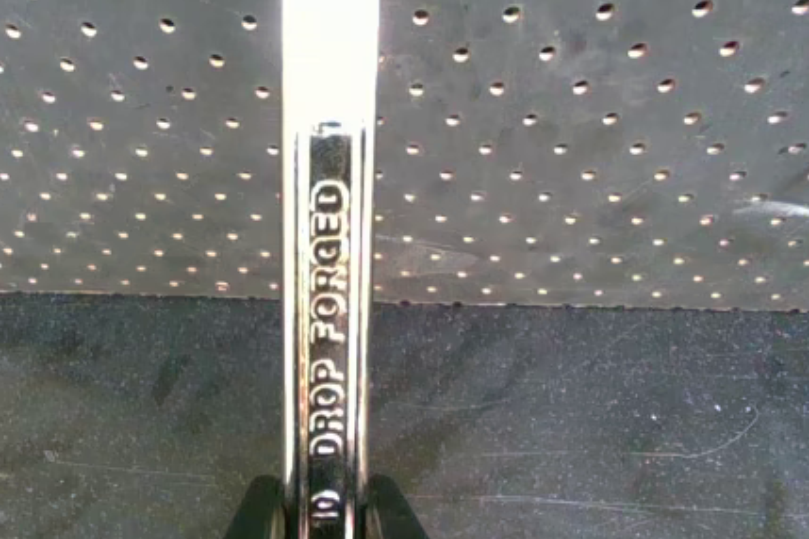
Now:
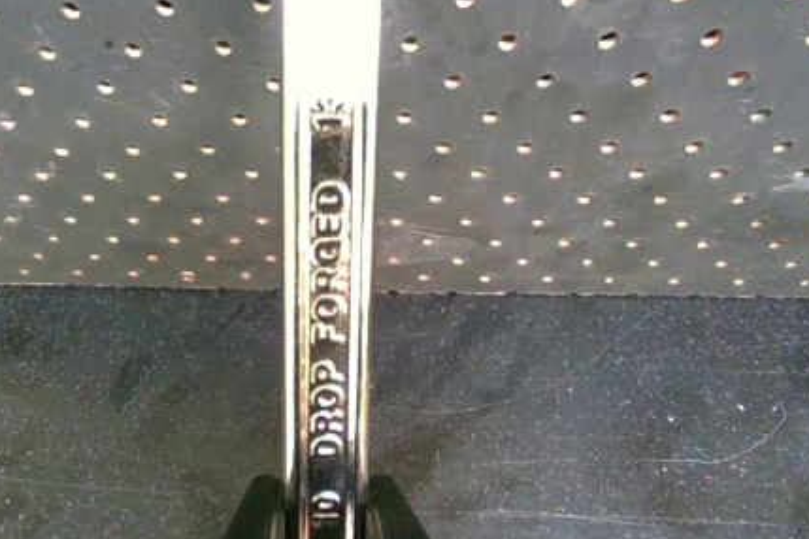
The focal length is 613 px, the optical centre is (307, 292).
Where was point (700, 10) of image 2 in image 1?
[654, 64]
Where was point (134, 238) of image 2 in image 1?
[177, 252]
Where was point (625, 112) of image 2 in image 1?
[599, 145]
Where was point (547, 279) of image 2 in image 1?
[542, 292]
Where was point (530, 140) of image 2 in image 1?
[521, 168]
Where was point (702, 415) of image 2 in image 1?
[682, 414]
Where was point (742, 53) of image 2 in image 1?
[692, 98]
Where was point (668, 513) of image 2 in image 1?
[650, 500]
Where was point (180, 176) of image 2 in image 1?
[220, 197]
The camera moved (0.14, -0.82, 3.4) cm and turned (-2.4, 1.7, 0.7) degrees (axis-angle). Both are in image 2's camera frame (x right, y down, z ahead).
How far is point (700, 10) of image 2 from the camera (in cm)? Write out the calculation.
Match in image 1: (654, 64)
Lens distortion: small
Without the rotation = (654, 64) rotated by (2.4, -1.7, -0.7) degrees = (633, 34)
Disparity in x = 633 - 700 = -67 px
Pixels from centre = 633 - 307 = 326 px
Depth = (focal length * move right - pixels from centre * move ahead) / disparity = (613 * 0.14 - 326 * 3.4) / (-67) = (85.82 - 1108.4) / (-67) = -1022.58 / (-67) = 15.3 cm
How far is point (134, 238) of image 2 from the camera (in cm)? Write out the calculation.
Match in image 1: (177, 252)
Lens distortion: small
Without the rotation = (177, 252) rotated by (2.4, -1.7, -0.7) degrees = (157, 227)
Disparity in x = 157 - 134 = 23 px
Pixels from centre = 157 - 307 = -150 px
Depth = (focal length * move right - pixels from centre * move ahead) / disparity = (613 * 0.14 - (-150) * 3.4) / 23 = (85.82 - (-510)) / 23 = 595.82 / 23 = 25.9 cm
